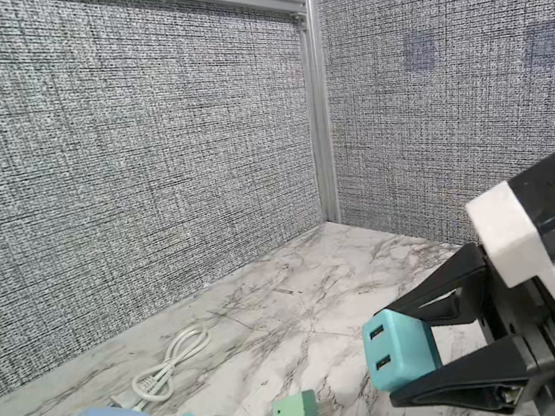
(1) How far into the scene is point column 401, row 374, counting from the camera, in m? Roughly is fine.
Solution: Roughly 0.18 meters.
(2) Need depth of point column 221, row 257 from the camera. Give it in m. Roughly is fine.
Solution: I'd estimate 0.79 meters.
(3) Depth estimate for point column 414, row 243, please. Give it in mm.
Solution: The depth is 705 millimeters.
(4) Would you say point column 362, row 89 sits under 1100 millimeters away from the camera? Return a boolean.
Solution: True
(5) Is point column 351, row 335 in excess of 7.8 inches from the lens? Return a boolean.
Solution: True
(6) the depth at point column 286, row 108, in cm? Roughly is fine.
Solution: It's 87 centimeters away.
